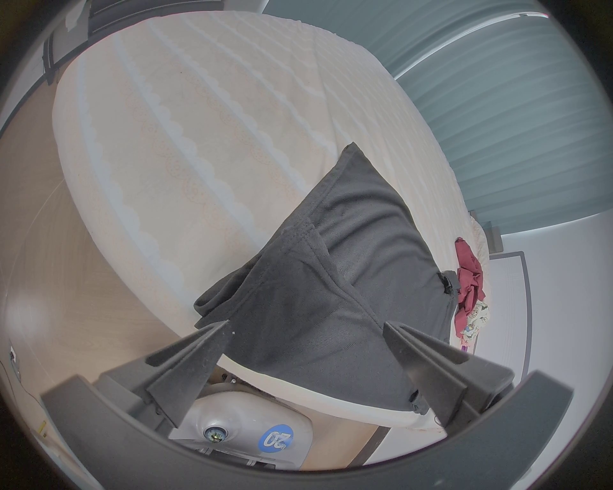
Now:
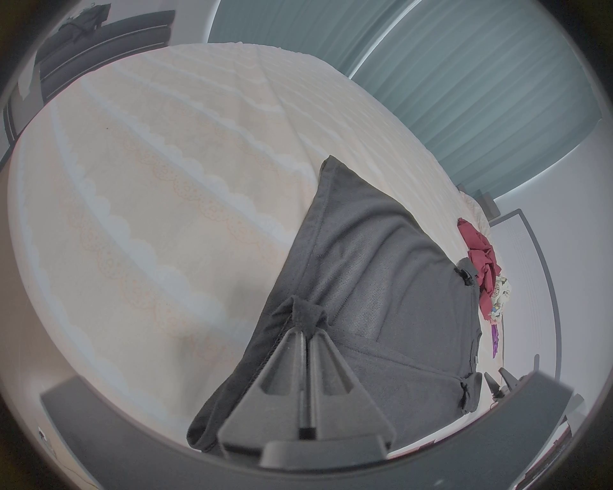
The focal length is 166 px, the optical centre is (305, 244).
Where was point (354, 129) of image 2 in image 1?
[382, 127]
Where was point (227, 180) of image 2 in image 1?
[273, 138]
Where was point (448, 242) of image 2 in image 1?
[439, 250]
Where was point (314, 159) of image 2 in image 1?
[339, 142]
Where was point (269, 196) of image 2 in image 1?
[300, 158]
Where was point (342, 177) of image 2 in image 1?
[358, 161]
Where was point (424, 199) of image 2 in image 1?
[428, 206]
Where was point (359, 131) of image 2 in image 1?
[385, 130]
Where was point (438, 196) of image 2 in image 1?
[444, 209]
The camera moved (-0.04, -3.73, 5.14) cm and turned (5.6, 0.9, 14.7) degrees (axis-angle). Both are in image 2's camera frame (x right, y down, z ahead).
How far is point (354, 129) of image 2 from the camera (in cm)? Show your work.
In image 1: (382, 127)
Lens distortion: too large to triangulate
Depth ≈ 32.4 cm
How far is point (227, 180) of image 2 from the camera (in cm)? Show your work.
In image 1: (273, 138)
Lens distortion: too large to triangulate
Depth ≈ 13.1 cm
